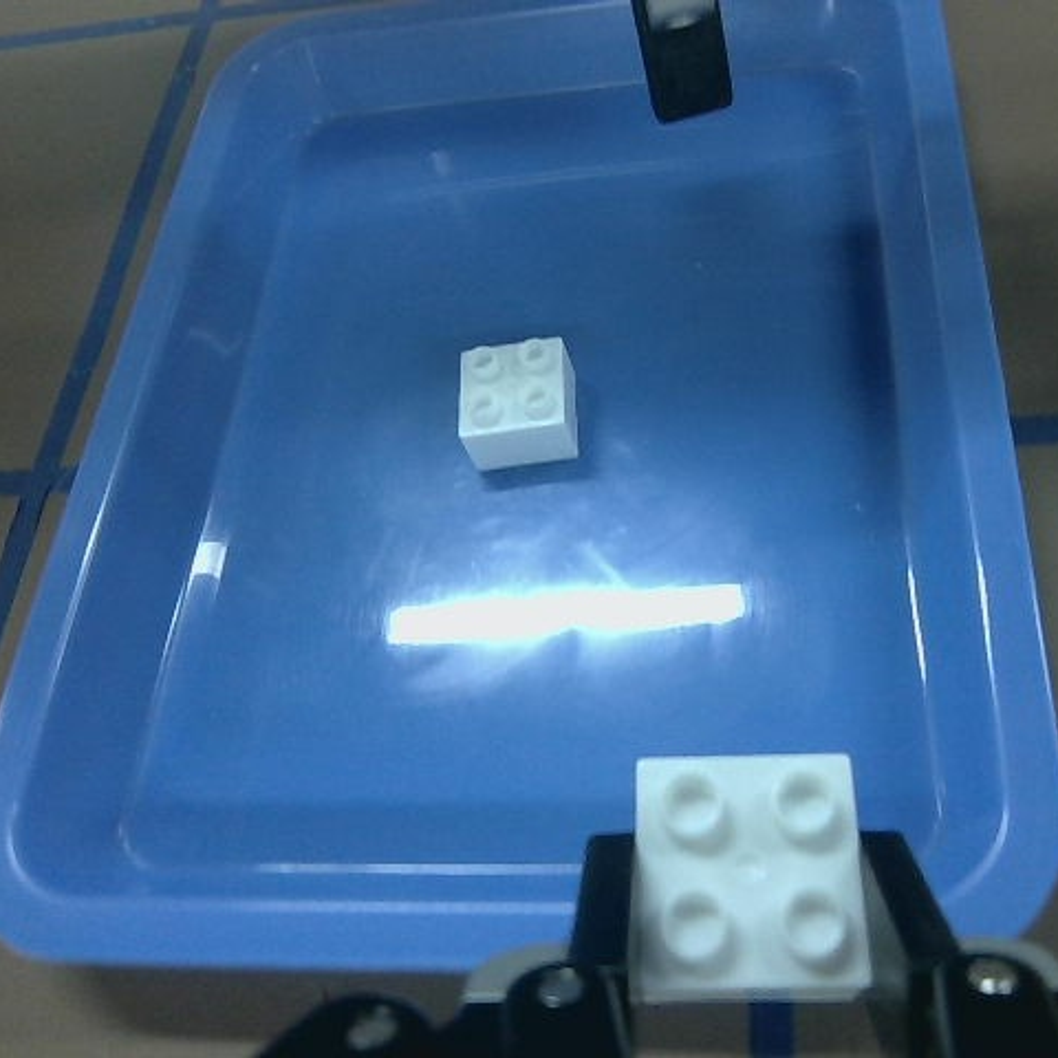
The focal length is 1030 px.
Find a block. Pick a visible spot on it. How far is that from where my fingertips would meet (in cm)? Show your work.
Where the fingertips would meet: at (745, 898), depth: about 16.0 cm
Block: at (746, 887), depth: about 14.5 cm
Ahead = object depth - fingertip depth = 14.5 - 16.0 = -1.5 cm
Right of the fingertips: about -0.1 cm
Down from the fingertips: about -0.7 cm
Straight-line distance = sqrt(ahead^2 + right^2 + down^2) = sqrt((-1.5)^2 + (-0.1)^2 + (-0.7)^2) = 1.7 cm
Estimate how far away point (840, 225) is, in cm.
34.4
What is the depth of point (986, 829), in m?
0.223
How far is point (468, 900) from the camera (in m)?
0.232
